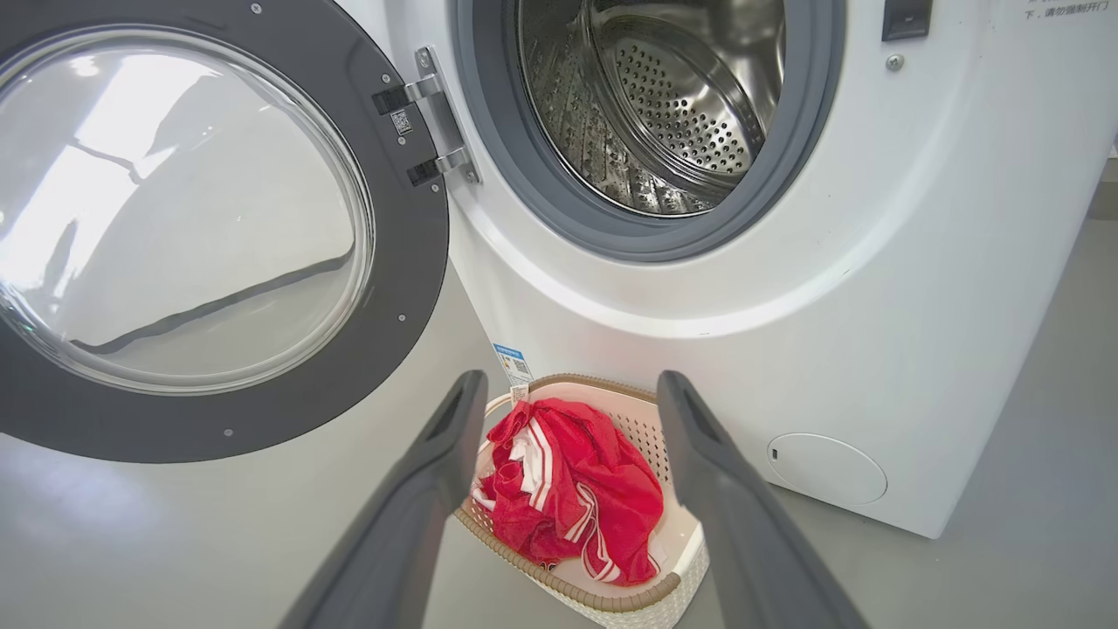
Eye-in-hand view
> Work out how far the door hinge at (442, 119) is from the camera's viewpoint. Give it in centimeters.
42.8cm.
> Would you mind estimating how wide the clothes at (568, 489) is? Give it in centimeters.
19.2cm.
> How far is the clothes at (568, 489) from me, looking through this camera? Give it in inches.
16.9in.
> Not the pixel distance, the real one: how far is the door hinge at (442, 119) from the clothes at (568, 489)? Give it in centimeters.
39.5cm.
